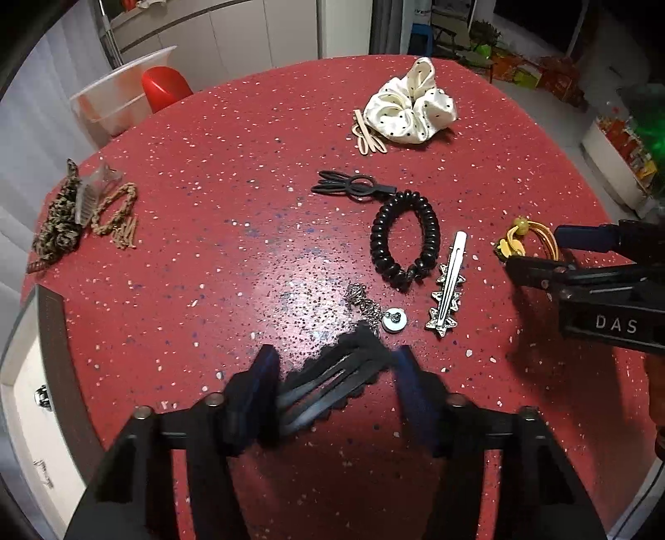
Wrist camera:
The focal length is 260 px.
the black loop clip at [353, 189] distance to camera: 15.9 cm
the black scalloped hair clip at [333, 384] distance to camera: 11.6 cm
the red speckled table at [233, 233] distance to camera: 15.2 cm
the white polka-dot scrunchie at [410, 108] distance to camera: 17.5 cm
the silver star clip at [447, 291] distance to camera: 13.0 cm
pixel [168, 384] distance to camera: 11.8 cm
